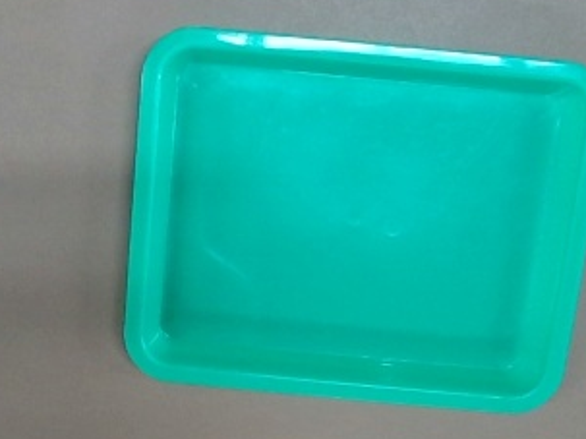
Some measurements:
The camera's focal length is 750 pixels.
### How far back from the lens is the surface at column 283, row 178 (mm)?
About 569 mm

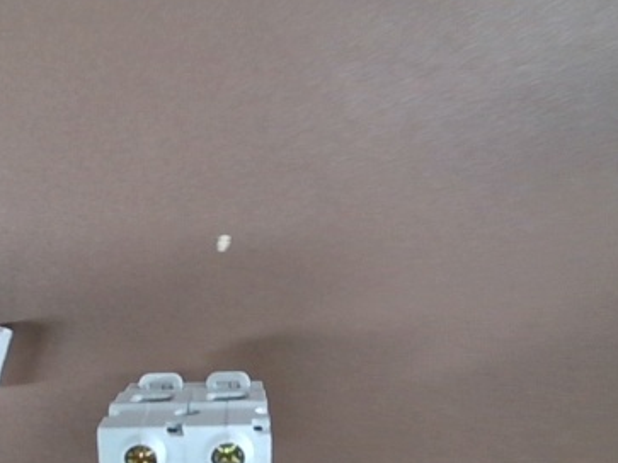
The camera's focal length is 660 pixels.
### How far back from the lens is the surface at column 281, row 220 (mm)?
About 197 mm

